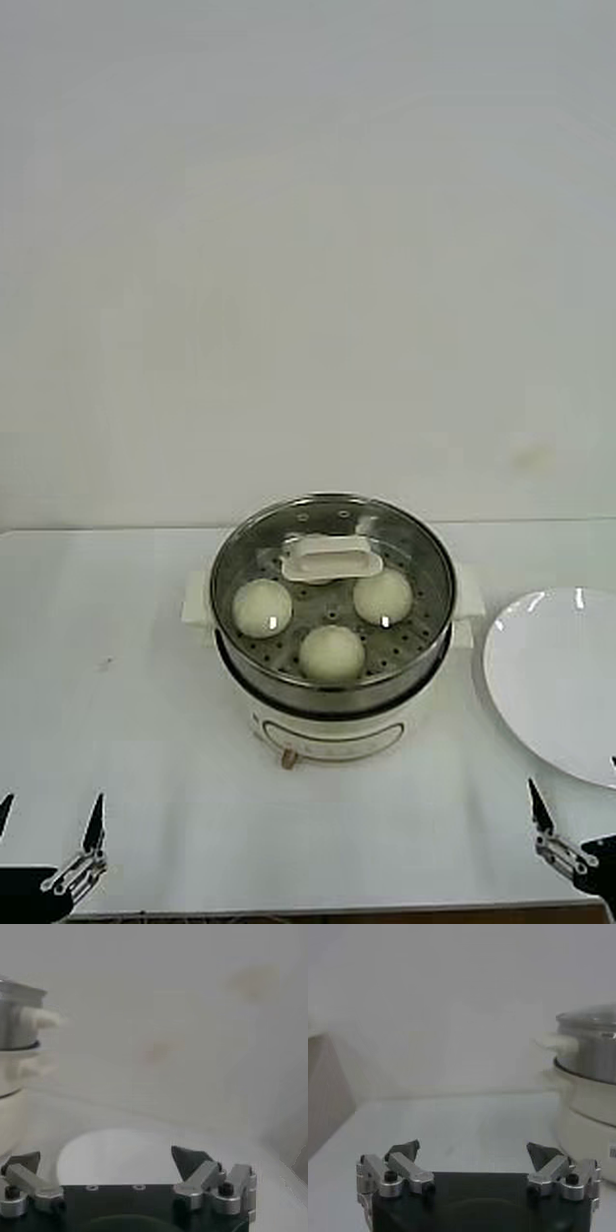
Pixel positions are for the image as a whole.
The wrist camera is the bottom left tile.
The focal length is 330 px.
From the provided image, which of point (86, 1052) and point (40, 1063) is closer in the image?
point (40, 1063)

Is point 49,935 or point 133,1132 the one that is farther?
point 49,935

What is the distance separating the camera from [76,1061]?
70.9 centimetres

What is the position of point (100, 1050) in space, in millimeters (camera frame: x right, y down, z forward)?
(-118, -60, 708)

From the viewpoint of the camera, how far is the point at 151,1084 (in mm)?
731

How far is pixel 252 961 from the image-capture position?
69.4cm

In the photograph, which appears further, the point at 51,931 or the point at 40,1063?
the point at 51,931

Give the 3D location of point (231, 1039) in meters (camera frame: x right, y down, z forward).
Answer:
(0.157, -0.080, 0.724)

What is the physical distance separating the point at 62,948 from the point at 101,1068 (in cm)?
27.2

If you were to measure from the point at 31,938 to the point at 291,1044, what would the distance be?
0.596 metres

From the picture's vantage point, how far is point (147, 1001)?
27.35 inches

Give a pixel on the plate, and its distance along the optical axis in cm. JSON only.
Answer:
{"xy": [110, 1154], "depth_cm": 47.3}

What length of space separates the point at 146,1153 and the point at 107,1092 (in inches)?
9.65

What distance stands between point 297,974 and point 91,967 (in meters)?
0.414

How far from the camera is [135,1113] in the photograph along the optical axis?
2.399 feet

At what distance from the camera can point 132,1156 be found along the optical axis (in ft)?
1.616

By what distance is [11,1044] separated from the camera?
1.106 feet

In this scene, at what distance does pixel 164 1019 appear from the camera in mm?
704
